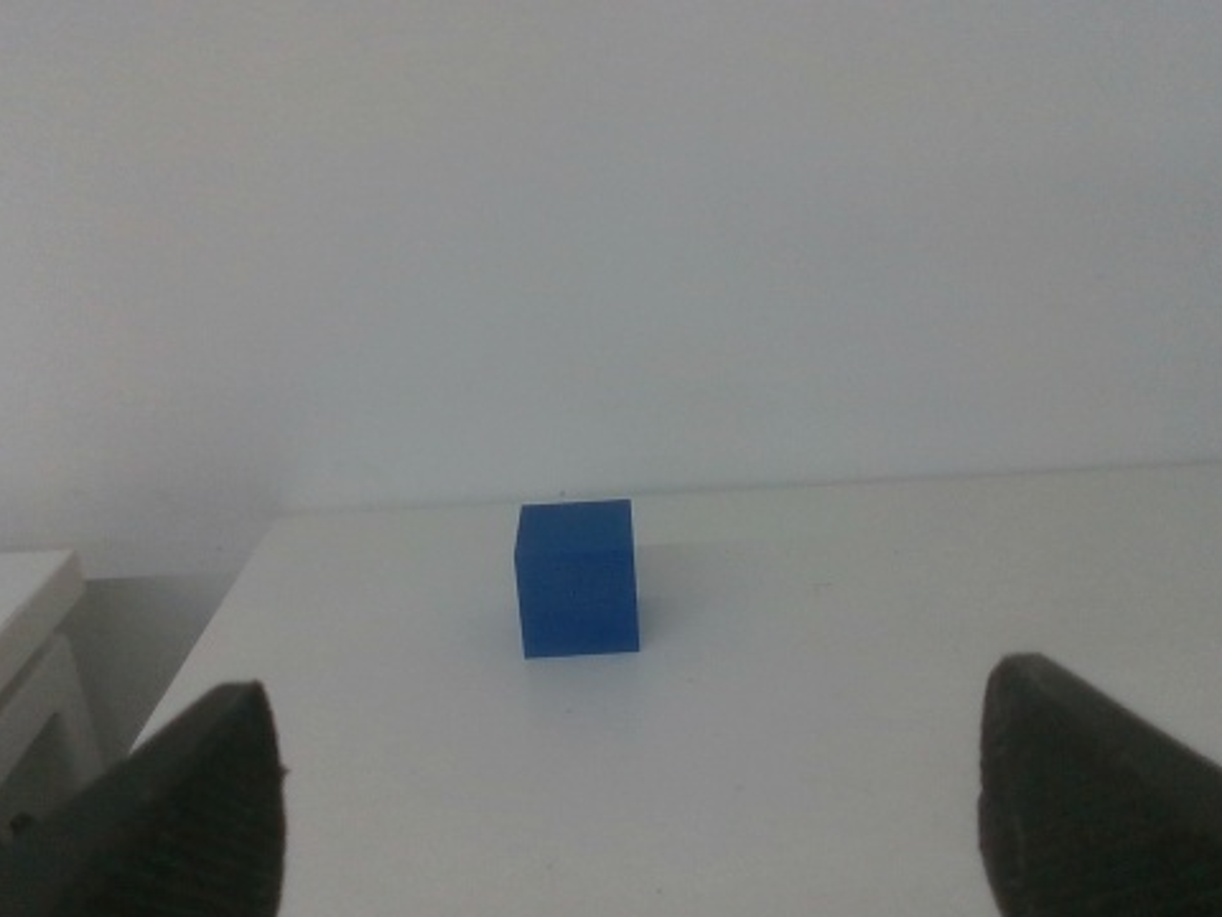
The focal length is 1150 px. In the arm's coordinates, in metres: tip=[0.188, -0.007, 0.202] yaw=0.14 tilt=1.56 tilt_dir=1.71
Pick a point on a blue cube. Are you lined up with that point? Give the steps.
Blue cube: pixel (576, 574)
Where the gripper would land if lowered straight down: below the picture
Gap right in the picture ≈ -0.021 m
Gap up in the picture ≈ 0.341 m
Picture right, in the arm's axes = (cos(yaw), sin(yaw)) = (cos(0.14), sin(0.14)) = (0.990, 0.140)
Picture up, in the arm's axes = (-sin(yaw), cos(yaw)) = (-0.140, 0.990)
Move = gap right × picture right + gap up × picture up = -0.021 × (0.990, 0.140) + 0.341 × (-0.140, 0.990) = (-0.069, 0.335) m
Goal = tip + move = (0.188, -0.007) + (-0.069, 0.335) = (0.119, 0.328) m
Distance to move = √((-0.069)² + 0.335²) = 0.342 m
Lined up (within 0.02 m)? 0.342 ≥ 0.02, so no
